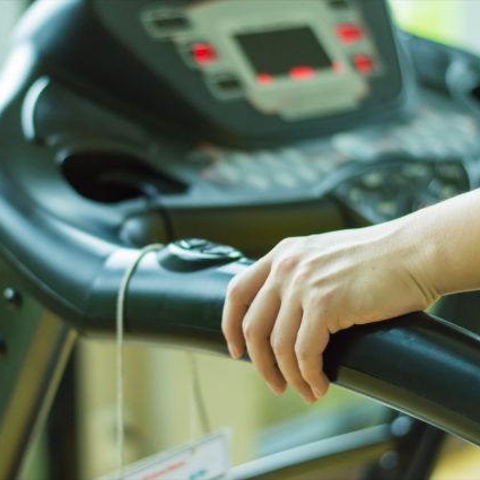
Q: Compute the depth of the display screen at x=284, y=51 in camera coordinates. Report lengths in m. Round it.
A: 1.6
Q: What length does the cup holder at x=115, y=176 have? Report lengths in m. Round it.
A: 0.1
Q: The cup holder at x=115, y=176 is how far from the camera? Report lengths in m. Round it.
A: 1.5
